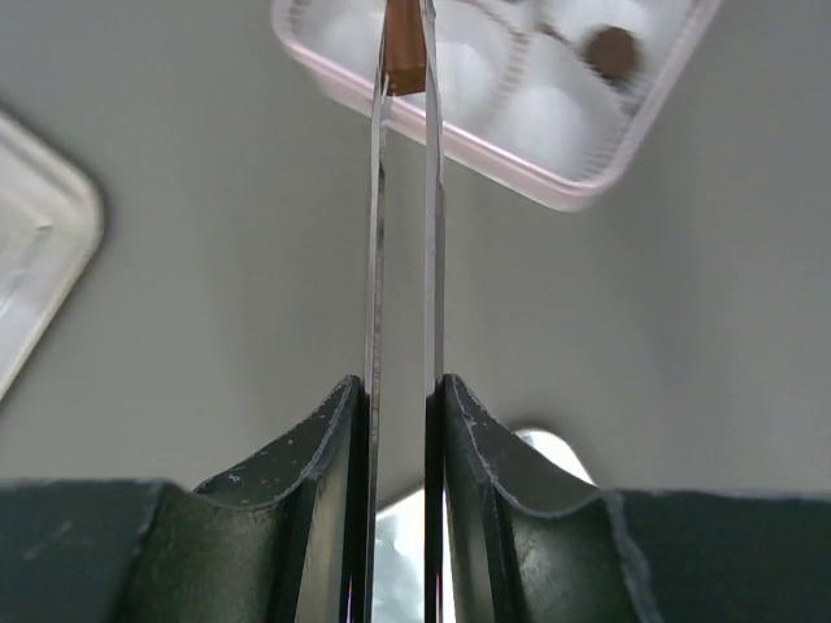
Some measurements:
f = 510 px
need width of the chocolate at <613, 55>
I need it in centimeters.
Somewhere near 2.7 centimeters.
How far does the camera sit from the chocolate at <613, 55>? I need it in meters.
It's about 0.254 meters away.
